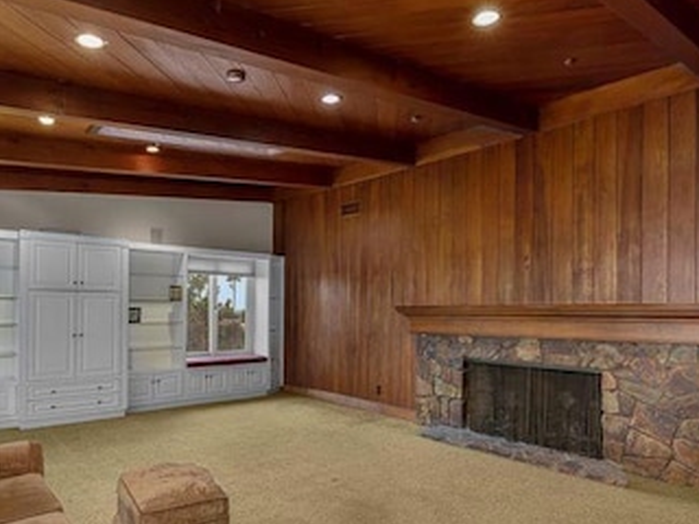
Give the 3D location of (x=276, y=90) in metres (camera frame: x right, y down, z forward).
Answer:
(-0.53, -1.24, 4.13)

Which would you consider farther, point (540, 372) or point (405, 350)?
point (405, 350)

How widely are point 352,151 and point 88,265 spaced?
120 inches

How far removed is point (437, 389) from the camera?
526 centimetres

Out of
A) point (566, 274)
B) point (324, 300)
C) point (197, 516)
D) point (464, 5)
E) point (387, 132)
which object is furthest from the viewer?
point (324, 300)

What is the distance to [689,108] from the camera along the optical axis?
12.5ft

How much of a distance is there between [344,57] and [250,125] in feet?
5.03

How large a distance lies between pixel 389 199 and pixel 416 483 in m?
3.24

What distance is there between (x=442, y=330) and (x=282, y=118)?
239cm

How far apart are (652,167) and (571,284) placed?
102 cm

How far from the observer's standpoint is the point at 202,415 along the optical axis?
18.9 feet

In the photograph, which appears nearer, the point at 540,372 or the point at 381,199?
the point at 540,372

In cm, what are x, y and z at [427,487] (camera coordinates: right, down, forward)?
(51, 150, 355)

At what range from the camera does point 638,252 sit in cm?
400

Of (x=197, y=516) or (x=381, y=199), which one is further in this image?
(x=381, y=199)

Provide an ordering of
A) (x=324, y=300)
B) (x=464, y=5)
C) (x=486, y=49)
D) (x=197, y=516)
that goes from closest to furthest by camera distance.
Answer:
(x=197, y=516), (x=464, y=5), (x=486, y=49), (x=324, y=300)

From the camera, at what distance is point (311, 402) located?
6518mm

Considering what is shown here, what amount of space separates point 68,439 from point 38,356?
107 cm

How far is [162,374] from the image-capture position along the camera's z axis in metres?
6.24

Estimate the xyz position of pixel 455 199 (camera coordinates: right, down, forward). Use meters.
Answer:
(1.01, -0.58, 5.35)

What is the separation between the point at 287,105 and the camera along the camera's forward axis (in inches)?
176

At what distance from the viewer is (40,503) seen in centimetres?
220

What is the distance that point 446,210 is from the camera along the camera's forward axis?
5.43 m
